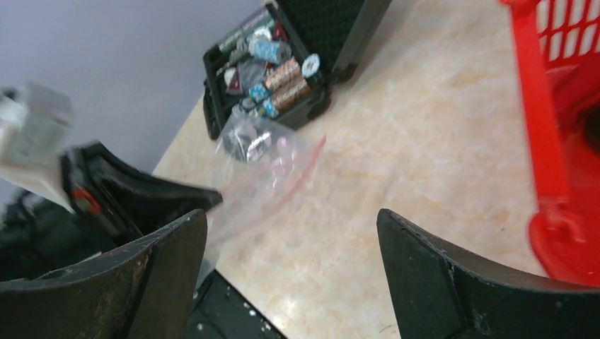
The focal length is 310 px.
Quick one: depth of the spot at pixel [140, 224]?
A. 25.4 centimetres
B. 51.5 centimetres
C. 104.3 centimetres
A
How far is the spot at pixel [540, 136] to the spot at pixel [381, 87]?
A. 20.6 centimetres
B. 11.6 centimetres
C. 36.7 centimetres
C
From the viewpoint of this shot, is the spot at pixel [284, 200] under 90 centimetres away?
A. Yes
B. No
A
